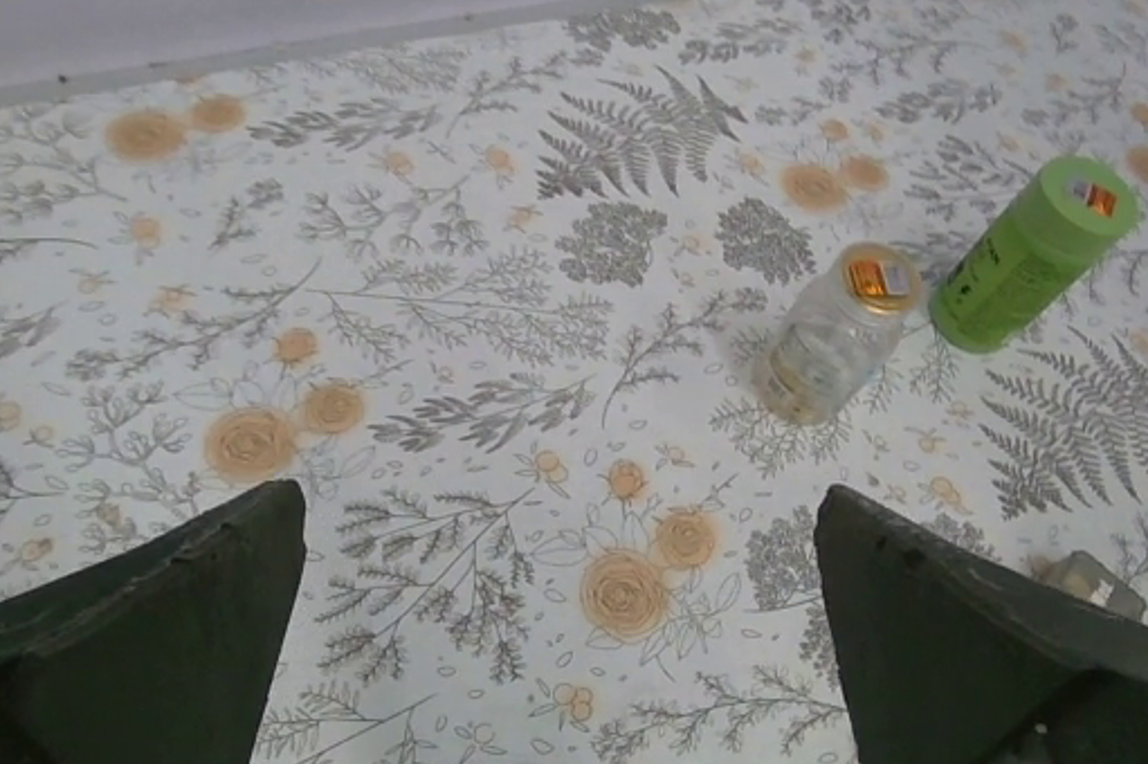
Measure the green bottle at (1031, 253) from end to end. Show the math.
True span ≈ 11.5 cm
Edge pixels: (947, 338), (1114, 171)
Apparent span = √((1114 - 947)² + (338 - 171)²) = 236 px
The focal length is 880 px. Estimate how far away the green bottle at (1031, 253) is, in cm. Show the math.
Distance = focal length × true span / apparent span = 880 × 11.5 / 236 = 42.9 cm
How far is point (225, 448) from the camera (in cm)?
39.8
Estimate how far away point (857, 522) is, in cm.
12.7
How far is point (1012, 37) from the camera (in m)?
0.650
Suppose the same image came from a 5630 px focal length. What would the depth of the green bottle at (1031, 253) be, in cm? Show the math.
Distance = focal length × true span / apparent span = 5630 × 11.5 / 236 = 274.3 cm
